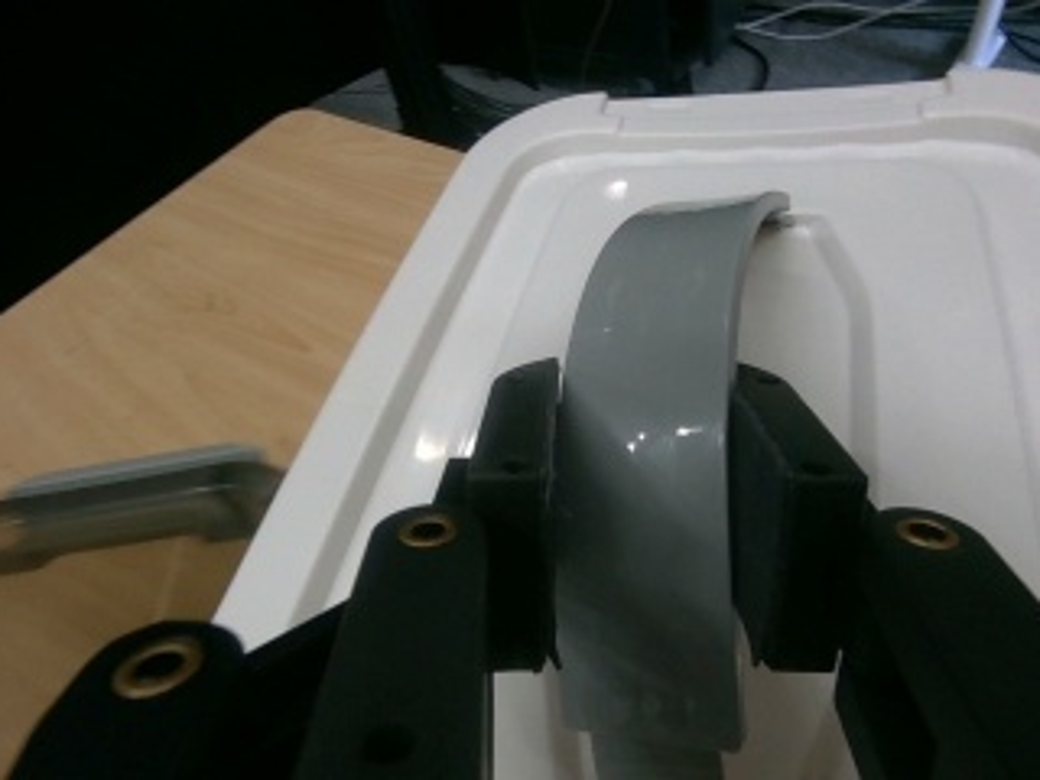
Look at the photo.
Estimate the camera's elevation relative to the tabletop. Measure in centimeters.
28.0 centimeters.
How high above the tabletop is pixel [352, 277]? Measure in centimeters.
0.0 centimeters.
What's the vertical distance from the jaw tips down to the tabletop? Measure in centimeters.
18.8 centimeters.
